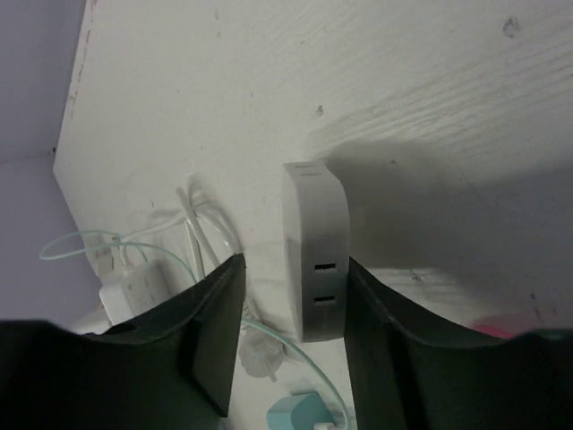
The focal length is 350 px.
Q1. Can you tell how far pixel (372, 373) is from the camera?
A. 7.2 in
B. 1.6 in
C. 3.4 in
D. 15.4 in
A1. C

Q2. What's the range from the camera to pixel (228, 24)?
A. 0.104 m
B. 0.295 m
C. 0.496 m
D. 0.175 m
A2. D

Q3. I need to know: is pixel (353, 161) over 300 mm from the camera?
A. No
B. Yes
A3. A

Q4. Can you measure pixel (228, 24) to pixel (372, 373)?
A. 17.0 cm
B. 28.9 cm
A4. A

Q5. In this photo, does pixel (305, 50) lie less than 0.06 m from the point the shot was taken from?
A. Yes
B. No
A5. B

